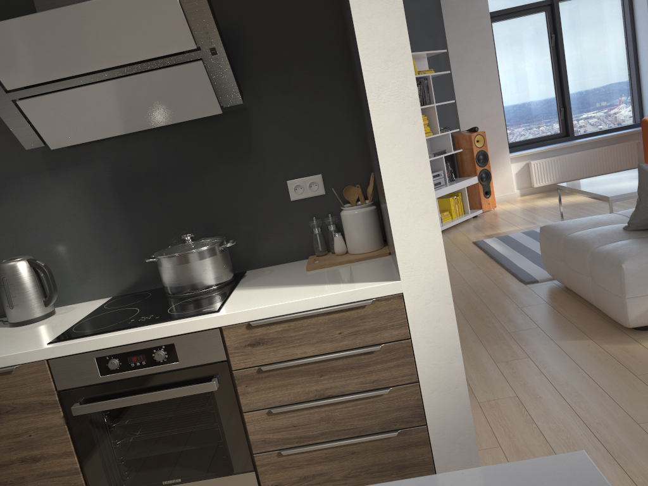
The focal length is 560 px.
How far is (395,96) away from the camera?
65.6 inches

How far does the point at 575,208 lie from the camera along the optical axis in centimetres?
630

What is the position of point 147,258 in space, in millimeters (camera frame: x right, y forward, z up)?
(-698, 2224, -61)

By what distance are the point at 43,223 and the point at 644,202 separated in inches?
122

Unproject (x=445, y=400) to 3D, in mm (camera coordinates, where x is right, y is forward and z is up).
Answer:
(401, 1846, -517)

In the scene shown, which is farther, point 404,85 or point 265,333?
point 265,333

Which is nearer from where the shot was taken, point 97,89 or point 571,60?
point 97,89

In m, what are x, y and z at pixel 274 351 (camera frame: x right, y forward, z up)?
(-0.16, 1.83, -0.35)

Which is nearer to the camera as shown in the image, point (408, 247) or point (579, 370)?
point (408, 247)

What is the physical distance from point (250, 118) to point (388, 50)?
806mm

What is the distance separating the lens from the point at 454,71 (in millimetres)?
7331

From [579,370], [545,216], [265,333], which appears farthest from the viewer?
[545,216]

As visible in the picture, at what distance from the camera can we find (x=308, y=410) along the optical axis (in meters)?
1.87

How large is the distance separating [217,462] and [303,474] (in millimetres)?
297

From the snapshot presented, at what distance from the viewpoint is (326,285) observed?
191cm

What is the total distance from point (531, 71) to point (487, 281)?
459cm

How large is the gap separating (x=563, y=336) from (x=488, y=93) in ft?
16.4

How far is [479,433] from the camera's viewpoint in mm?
2371

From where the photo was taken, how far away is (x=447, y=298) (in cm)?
178

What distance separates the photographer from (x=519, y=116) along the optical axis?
7865mm

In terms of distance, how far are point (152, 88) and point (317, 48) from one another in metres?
0.66

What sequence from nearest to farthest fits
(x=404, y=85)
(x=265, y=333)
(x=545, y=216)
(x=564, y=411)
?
(x=404, y=85) < (x=265, y=333) < (x=564, y=411) < (x=545, y=216)

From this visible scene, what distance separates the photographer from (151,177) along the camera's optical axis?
7.68ft
